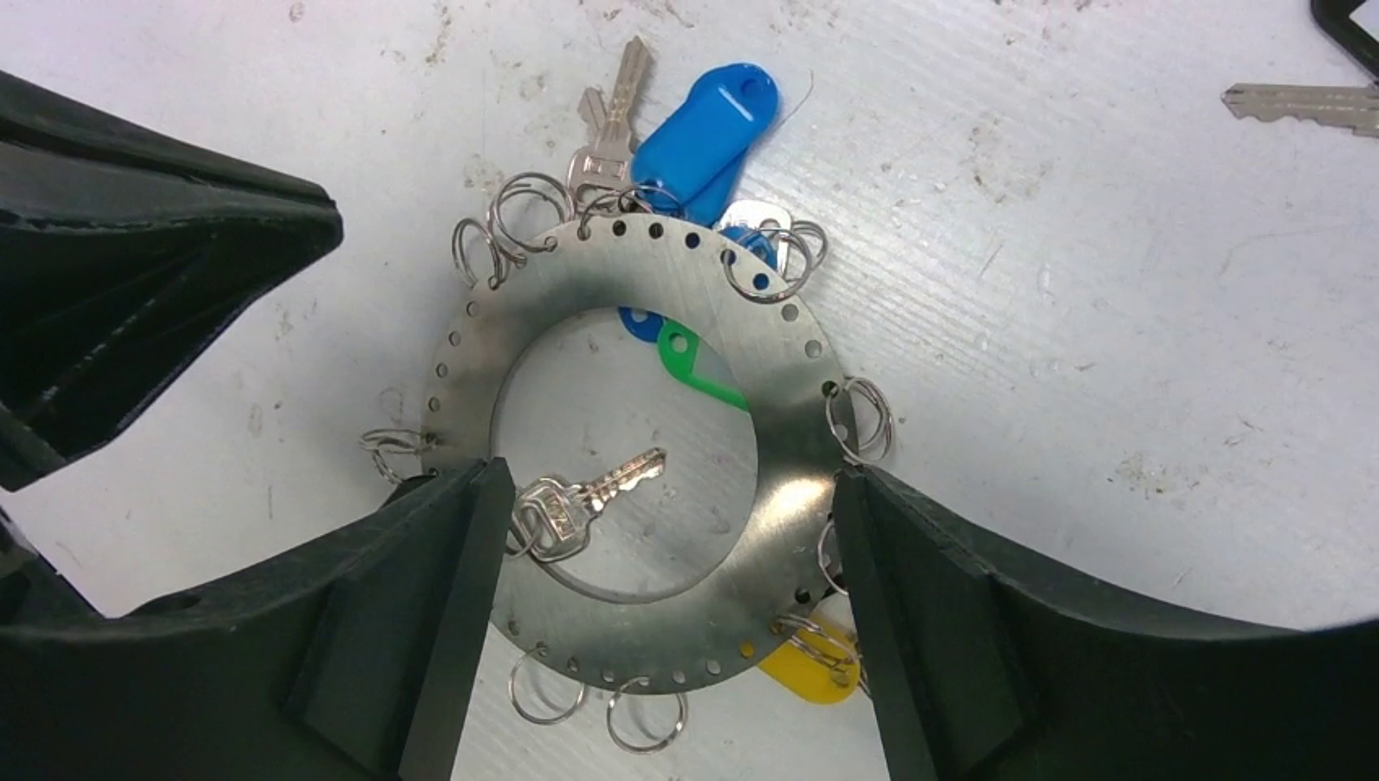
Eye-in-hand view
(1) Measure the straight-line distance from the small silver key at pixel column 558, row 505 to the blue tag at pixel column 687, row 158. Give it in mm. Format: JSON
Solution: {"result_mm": 109}
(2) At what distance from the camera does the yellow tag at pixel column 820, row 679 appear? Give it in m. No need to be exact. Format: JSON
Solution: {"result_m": 0.19}
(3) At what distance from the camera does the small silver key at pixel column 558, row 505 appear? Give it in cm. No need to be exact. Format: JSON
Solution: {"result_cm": 22}
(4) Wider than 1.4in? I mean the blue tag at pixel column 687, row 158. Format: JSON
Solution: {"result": false}
